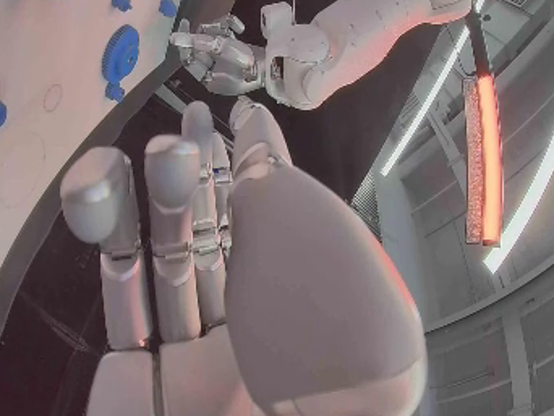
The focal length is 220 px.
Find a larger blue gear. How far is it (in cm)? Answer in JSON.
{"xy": [122, 50], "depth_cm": 20.6}
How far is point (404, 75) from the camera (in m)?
1.156
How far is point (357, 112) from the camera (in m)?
1.226
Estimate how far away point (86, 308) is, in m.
0.558
